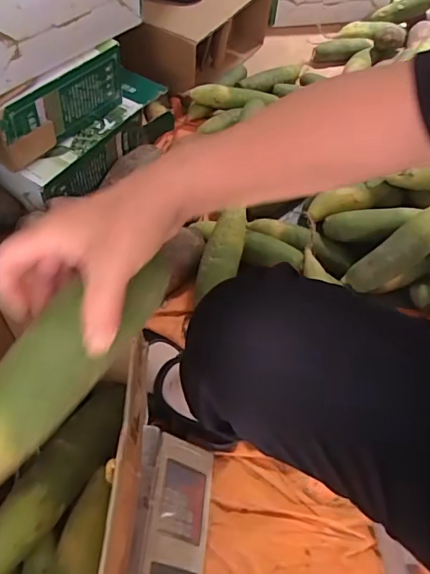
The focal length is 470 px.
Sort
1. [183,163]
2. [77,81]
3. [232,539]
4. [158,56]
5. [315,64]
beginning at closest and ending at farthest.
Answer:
[183,163]
[232,539]
[77,81]
[158,56]
[315,64]

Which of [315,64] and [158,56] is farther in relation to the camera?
[315,64]

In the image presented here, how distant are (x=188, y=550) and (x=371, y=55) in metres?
1.18

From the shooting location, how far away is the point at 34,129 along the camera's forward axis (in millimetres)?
747

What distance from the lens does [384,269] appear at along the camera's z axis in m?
0.78

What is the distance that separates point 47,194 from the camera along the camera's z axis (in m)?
0.82

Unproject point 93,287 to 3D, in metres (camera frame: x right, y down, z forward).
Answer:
(-0.073, -0.001, 0.284)

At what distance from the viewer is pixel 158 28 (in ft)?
3.26

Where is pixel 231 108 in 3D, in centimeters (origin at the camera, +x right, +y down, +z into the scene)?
(4.0, -41.9, 106.0)

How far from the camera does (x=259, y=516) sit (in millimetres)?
674

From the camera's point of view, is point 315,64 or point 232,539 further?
point 315,64

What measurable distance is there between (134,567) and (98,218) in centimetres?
41.5

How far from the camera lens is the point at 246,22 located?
114.9cm

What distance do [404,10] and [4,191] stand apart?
116.8 cm

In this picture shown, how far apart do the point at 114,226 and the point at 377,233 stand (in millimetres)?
644

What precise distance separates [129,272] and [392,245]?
59.1 cm

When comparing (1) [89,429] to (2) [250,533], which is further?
(2) [250,533]

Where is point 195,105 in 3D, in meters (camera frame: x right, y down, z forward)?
(-0.045, -0.433, 1.077)

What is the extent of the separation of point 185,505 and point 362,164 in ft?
1.61

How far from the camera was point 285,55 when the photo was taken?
4.201 feet

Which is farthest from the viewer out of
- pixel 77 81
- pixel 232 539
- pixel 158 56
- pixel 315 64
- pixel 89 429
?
pixel 315 64

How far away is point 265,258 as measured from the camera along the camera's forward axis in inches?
32.36

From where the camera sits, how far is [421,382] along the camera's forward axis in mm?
362
